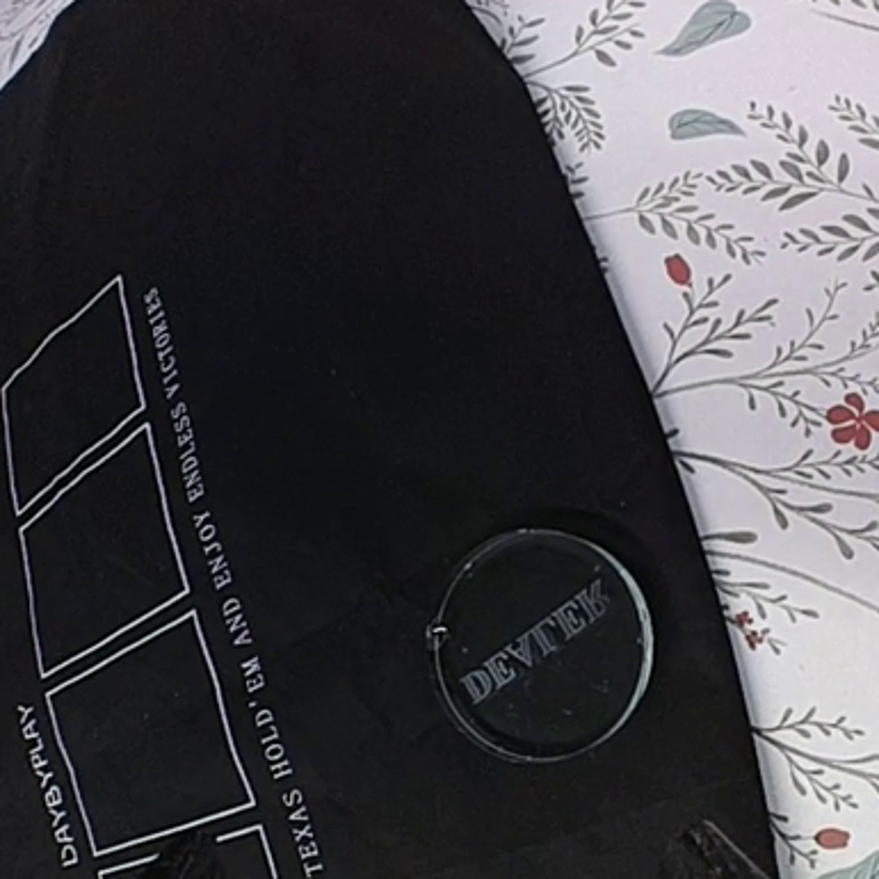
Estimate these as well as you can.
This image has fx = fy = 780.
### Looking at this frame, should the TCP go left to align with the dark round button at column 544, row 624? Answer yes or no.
no

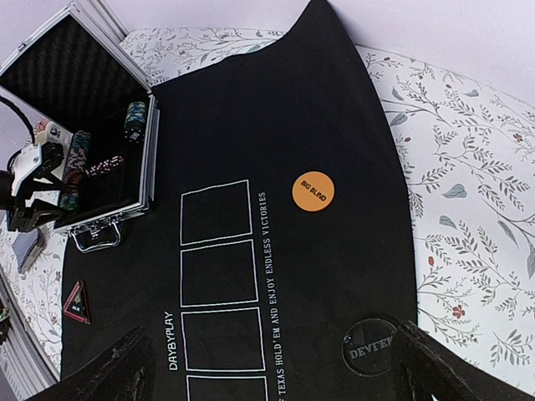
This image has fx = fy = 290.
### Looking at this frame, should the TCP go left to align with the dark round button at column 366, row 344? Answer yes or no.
no

